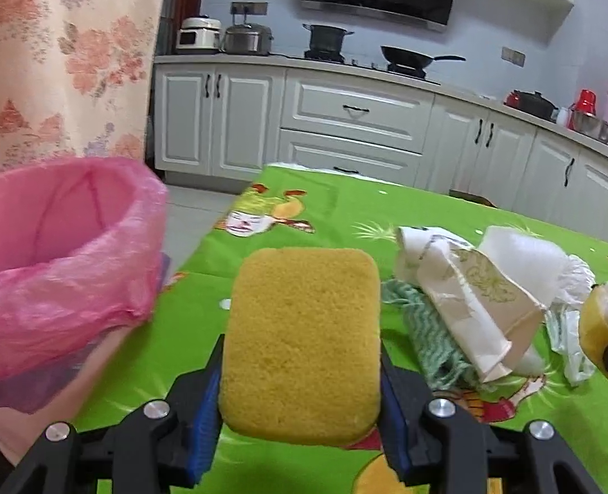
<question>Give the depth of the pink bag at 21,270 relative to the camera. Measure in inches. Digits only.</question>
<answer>4.9</answer>
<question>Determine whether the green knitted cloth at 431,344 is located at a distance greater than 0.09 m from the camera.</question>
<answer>yes</answer>
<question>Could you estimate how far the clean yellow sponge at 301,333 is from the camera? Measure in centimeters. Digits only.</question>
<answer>9.8</answer>
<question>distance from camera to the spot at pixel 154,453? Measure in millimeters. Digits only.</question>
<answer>62</answer>
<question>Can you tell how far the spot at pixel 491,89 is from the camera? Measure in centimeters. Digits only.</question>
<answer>183.7</answer>
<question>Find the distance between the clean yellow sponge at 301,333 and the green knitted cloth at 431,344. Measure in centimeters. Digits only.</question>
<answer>14.3</answer>
